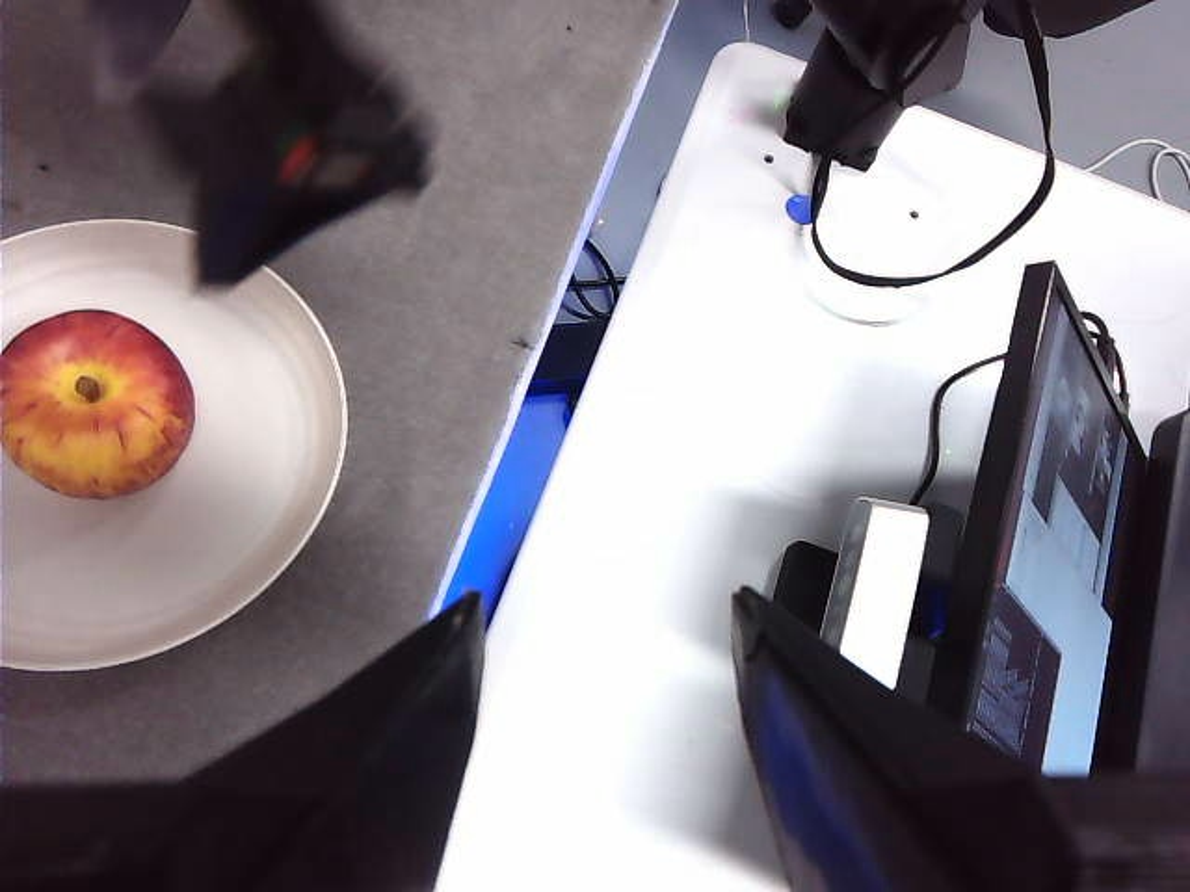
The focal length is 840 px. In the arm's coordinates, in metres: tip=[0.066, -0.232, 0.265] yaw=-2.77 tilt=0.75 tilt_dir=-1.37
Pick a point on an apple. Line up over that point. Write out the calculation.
Apple: at (97, 398)
Going straight down, the gripper lands at: (521, 724)
Error right in the picture ≈ -0.170 m
Error up in the picture ≈ 0.115 m
Picture right, in the arm's axes = (cos(yaw), sin(yaw)) = (cos(-2.77), sin(-2.77)) = (-0.932, -0.363)
Picture up, in the arm's axes = (-sin(yaw), cos(yaw)) = (0.363, -0.932)
Move = error right × picture right + error up × picture up = -0.170 × (-0.932, -0.363) + 0.115 × (0.363, -0.932) = (0.200, -0.045) m
New position = tip + move = (0.066, -0.232) + (0.200, -0.045) = (0.266, -0.277) m
Distance to move = √(0.200² + (-0.045)²) = 0.205 m
Lined up before the move (within 0.02 m)? 0.205 ≥ 0.02, so no
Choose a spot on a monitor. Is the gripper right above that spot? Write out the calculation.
Monitor: at (1031, 608)
Going straight down, the gripper lands at: (521, 724)
Error right in the picture ≈ 0.182 m
Error up in the picture ≈ 0.035 m
Picture right, in the arm's axes = (cos(yaw), sin(yaw)) = (cos(-2.77), sin(-2.77)) = (-0.932, -0.363)
Picture up, in the arm's axes = (-sin(yaw), cos(yaw)) = (0.363, -0.932)
Move = error right × picture right + error up × picture up = 0.182 × (-0.932, -0.363) + 0.035 × (0.363, -0.932) = (-0.157, -0.099) m
New position = tip + move = (0.066, -0.232) + (-0.157, -0.099) = (-0.091, -0.331) m
Distance to move = √((-0.157)² + (-0.099)²) = 0.186 m
Lined up (within 0.02 m)? 0.186 ≥ 0.02, so no
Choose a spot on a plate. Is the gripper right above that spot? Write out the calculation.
Plate: at (114, 580)
Going straight down, the gripper lands at: (521, 724)
Error right in the picture ≈ -0.170 m
Error up in the picture ≈ 0.056 m
Picture right, in the arm's axes = (cos(yaw), sin(yaw)) = (cos(-2.77), sin(-2.77)) = (-0.932, -0.363)
Picture up, in the arm's axes = (-sin(yaw), cos(yaw)) = (0.363, -0.932)
Move = error right × picture right + error up × picture up = -0.170 × (-0.932, -0.363) + 0.056 × (0.363, -0.932) = (0.179, 0.010) m
New position = tip + move = (0.066, -0.232) + (0.179, 0.010) = (0.245, -0.222) m
Distance to move = √(0.179² + 0.010²) = 0.179 m
Lined up (within 0.02 m)? 0.179 ≥ 0.02, so no
